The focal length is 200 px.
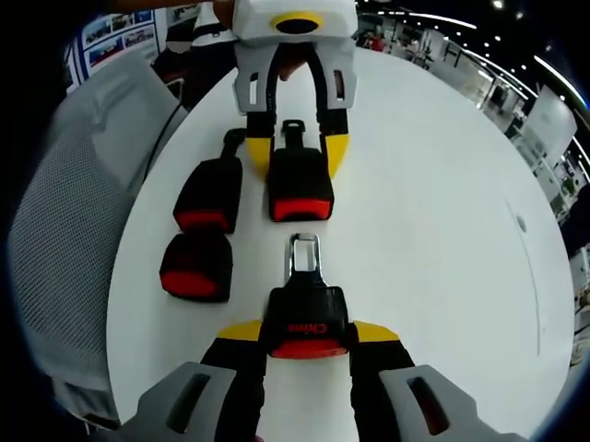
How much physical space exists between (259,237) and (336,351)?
108 mm

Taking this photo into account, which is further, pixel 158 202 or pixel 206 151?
pixel 206 151

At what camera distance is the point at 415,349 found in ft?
0.392

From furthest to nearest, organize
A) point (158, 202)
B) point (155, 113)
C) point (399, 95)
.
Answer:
point (399, 95)
point (155, 113)
point (158, 202)

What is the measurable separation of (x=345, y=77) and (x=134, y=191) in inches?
11.26

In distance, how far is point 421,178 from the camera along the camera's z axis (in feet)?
0.701

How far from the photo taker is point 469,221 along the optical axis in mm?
186

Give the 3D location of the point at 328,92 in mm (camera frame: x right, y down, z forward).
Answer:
(23, -113, 134)

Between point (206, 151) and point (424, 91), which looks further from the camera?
point (424, 91)

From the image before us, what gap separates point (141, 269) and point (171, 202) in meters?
0.080

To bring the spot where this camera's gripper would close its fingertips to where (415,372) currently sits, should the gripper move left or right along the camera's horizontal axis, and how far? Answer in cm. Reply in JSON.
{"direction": "right", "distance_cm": 3.9}

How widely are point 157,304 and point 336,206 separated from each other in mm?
190

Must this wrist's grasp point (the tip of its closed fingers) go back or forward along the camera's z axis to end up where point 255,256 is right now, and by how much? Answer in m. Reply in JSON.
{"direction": "forward", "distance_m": 0.031}

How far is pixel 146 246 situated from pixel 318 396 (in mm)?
206

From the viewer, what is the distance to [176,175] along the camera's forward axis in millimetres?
199

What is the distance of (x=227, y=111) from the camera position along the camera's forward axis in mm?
274

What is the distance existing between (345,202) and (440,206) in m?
0.125

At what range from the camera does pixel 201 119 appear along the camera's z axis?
10.44 inches

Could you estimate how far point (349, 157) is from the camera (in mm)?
220

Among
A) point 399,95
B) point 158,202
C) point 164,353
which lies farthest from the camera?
point 399,95

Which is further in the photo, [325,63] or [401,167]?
[401,167]

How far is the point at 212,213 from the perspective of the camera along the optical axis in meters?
0.138

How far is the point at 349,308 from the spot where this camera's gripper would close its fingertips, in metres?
0.036

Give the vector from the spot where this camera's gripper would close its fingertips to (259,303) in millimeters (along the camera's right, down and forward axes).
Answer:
(-35, -5, 12)

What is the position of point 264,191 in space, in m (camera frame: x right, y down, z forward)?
(-0.036, -0.036, 0.188)

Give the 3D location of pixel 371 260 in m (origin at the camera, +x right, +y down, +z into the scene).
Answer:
(0.060, 0.027, 0.158)

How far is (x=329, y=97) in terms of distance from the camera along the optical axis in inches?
5.36
